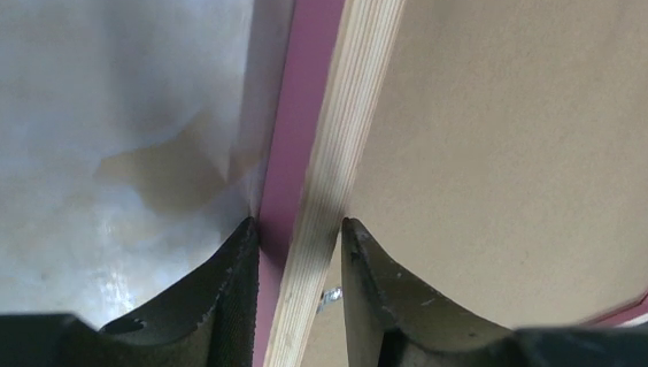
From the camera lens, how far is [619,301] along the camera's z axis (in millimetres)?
363

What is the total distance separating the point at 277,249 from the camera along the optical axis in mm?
143

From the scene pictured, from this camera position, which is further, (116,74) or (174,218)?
(174,218)

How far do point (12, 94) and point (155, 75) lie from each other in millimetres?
29

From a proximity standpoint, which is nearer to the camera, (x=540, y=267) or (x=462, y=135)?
(x=462, y=135)

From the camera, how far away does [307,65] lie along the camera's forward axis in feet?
0.380

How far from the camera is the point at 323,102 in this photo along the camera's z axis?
116mm

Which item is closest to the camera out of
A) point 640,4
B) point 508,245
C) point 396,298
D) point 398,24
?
point 396,298

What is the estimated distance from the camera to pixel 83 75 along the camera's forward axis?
0.100 meters

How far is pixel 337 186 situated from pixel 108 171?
0.058m

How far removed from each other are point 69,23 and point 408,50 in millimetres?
81

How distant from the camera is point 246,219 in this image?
0.466 ft

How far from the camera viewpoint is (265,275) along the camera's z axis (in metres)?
0.151

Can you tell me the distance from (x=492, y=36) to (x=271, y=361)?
125mm

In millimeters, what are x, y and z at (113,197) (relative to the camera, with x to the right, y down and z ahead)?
(-52, 3, 121)

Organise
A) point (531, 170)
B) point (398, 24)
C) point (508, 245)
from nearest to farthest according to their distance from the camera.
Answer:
1. point (398, 24)
2. point (531, 170)
3. point (508, 245)

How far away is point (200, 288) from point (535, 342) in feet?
0.225

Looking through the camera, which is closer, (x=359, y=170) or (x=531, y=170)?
(x=359, y=170)

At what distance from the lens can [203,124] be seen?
0.396 feet

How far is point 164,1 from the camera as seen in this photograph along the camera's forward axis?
0.099 metres

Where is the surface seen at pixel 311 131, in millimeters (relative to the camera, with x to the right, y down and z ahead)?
(-3, -13, 120)

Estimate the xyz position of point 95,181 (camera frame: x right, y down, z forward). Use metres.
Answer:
(-0.055, -0.001, 0.116)

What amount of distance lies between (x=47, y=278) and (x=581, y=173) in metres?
0.208
